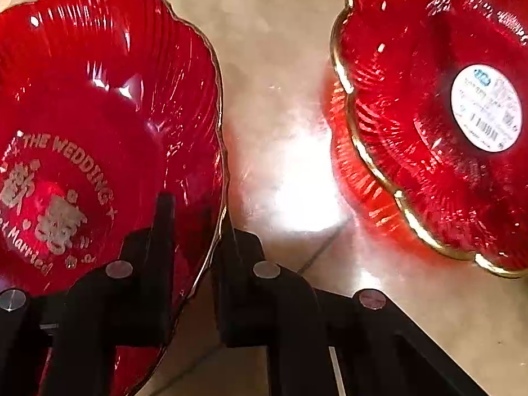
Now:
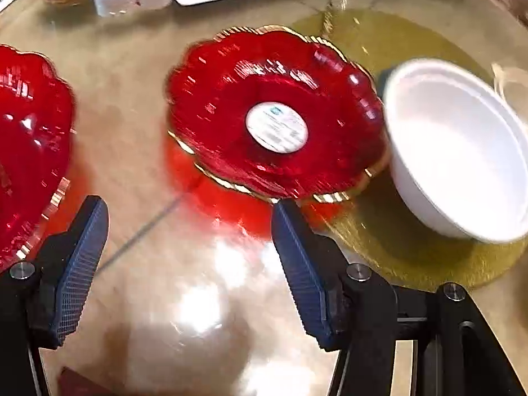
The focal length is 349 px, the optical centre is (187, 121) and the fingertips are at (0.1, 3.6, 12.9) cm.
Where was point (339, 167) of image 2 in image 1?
out of view
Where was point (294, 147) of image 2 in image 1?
[509, 143]
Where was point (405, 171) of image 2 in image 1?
out of view
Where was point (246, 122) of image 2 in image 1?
[448, 98]
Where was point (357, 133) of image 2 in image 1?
out of view
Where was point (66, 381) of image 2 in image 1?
out of view
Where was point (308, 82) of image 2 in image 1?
[513, 27]
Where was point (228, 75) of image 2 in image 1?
[411, 13]
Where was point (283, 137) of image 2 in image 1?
[496, 125]
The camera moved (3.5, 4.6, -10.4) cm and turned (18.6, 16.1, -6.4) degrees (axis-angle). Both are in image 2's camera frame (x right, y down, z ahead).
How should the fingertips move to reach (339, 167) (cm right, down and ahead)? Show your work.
In image 1: out of view, so can't triangulate
Depth ≈ 21.9 cm
Right of the camera ≈ 10.3 cm
Down from the camera ≈ 3.2 cm
From the fingertips = (right, down, depth) − fingertips = (10.3, 3.2, 21.9) − (0.1, 3.6, 12.9) = (10.2, -0.4, 9.0) cm
If I closed now, would that point be between the fingertips? no
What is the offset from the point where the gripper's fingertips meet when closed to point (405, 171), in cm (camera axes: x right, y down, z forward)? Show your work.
In image 1: out of view, so can't triangulate
Depth ≈ 17.2 cm
Right of the camera ≈ 12.6 cm
Down from the camera ≈ 2.9 cm
From the fingertips = (right, down, depth) − fingertips = (12.6, 2.9, 17.2) − (0.1, 3.6, 12.9) = (12.5, -0.7, 4.3) cm
If I closed now, would that point be between the fingertips? no
